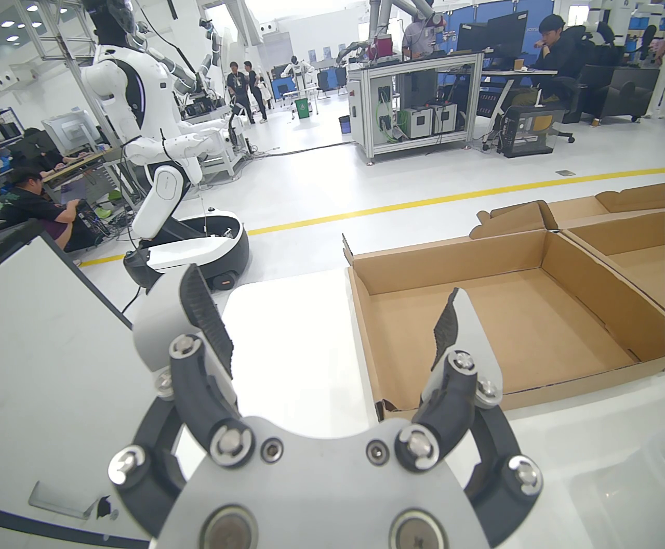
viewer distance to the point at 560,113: 2.2 metres.
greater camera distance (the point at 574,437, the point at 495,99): The point at 495,99.
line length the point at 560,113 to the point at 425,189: 1.6 metres.
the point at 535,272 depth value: 0.4 metres.
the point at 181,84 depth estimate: 2.7 metres.
